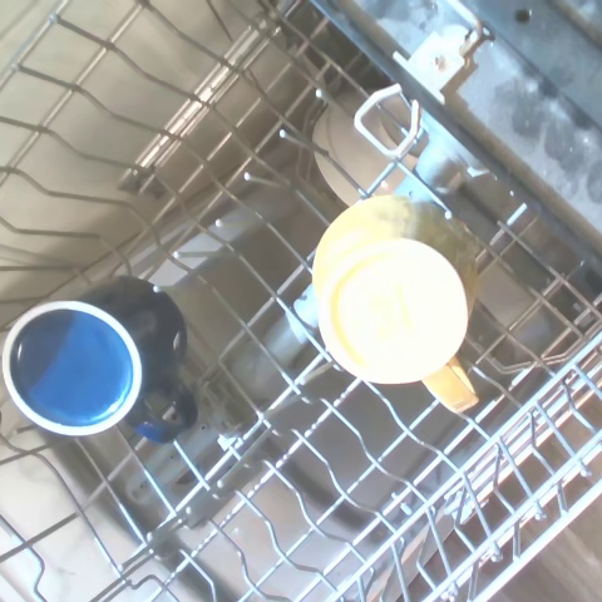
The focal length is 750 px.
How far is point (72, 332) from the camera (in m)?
0.473
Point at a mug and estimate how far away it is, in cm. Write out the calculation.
Pixel: (90, 360)
Opposite edges: (86, 291), (105, 429)
Size in the image = √((105 − 86)² + (429 − 291)²) = 139 px
Physical size ≈ 8.9 cm
Depth = focal length × physical size / size in the image = 750 × 8.9 / 139 = 48.0 cm
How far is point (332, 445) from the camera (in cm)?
58.2
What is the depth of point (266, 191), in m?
0.601
